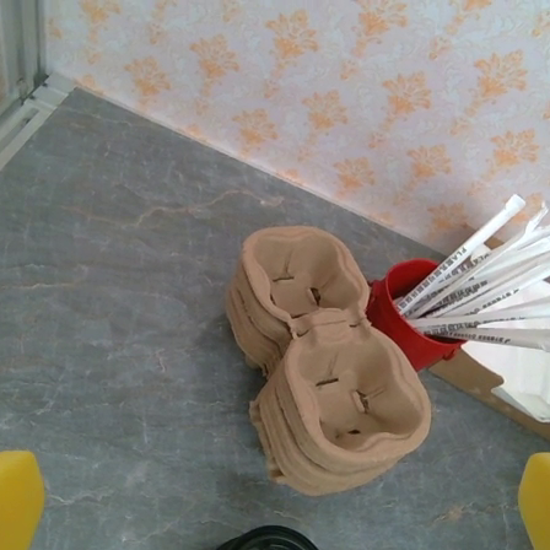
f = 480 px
[request] In a 180-degree rotated copy of this photo, is the gripper to the right of the red cup?
[reply] yes
[request] In a swap of the red cup and the pulp cup carriers, is the pulp cup carriers's trip across the image toward the right or left?
[reply] right
